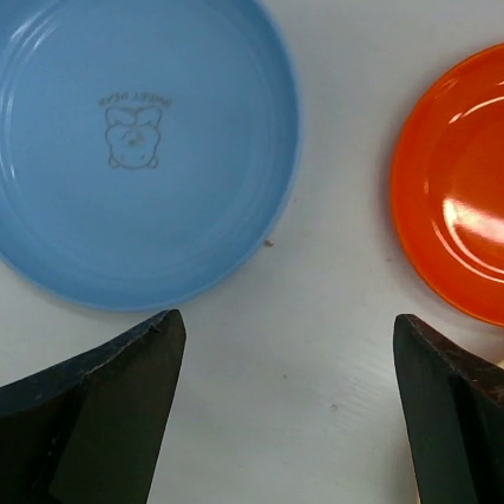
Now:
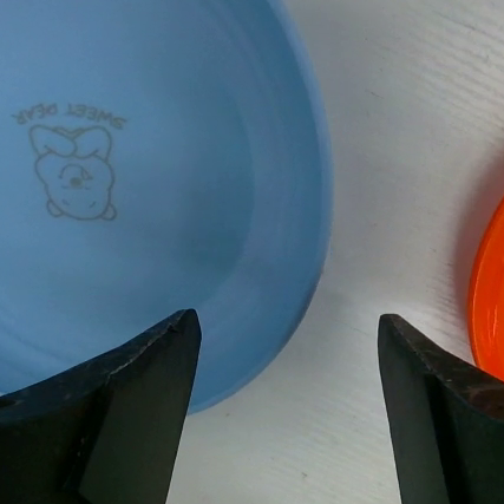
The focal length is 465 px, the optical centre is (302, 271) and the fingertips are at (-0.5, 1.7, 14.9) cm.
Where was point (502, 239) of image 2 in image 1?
[402, 160]
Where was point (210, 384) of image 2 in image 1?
[203, 275]
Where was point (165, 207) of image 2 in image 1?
[192, 157]
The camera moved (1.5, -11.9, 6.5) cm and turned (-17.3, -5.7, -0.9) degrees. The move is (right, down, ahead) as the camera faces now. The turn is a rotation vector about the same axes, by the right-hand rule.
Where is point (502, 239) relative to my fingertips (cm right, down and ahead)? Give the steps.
Match in image 1: (402, 160)
Lens distortion: small
With the camera's turn undone = (402, 160) rotated by (17.3, 5.7, 0.9) degrees = (472, -9)
Disparity in y = -9 - 239 = -248 px
Pixels from centre = -9 - 271 = -280 px
Depth = (focal length * move down - pixels from centre * move ahead) / disparity = (465 * (-11.9) - (-280) * 6.5) / (-248) = (-5533.5 - (-1820)) / (-248) = -3713.5 / (-248) = 15.0 cm
Right of the camera = (x - centre x) * depth / focal length = (502 - 302) * 15.0 / 465 = 6.5 cm
Down from the camera = (y - centre y) * depth / focal length = (239 - 271) * 15.0 / 465 = -1.0 cm
Offset = (right, down, depth) - fingertips = (6.5, -1.0, 15.0) - (-0.5, 1.7, 14.9) = (7.0, -2.7, 0.1) cm
Would closing now pinch that exact spot? no
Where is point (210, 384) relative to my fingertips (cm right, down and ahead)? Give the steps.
Match in image 1: (203, 275)
Lens distortion: small
With the camera's turn undone = (203, 275) rotated by (17.3, 5.7, 0.9) degrees = (249, 130)
Disparity in y = 130 - 384 = -254 px
Pixels from centre = 130 - 271 = -141 px
Depth = (focal length * move down - pixels from centre * move ahead) / disparity = (465 * (-11.9) - (-141) * 6.5) / (-254) = (-5533.5 - (-916.5)) / (-254) = -4617 / (-254) = 18.2 cm
Right of the camera = (x - centre x) * depth / focal length = (210 - 302) * 18.2 / 465 = -3.6 cm
Down from the camera = (y - centre y) * depth / focal length = (384 - 271) * 18.2 / 465 = 4.4 cm
Offset = (right, down, depth) - fingertips = (-3.6, 4.4, 18.2) - (-0.5, 1.7, 14.9) = (-3.1, 2.7, 3.3) cm
Would closing now pinch that exact spot? no
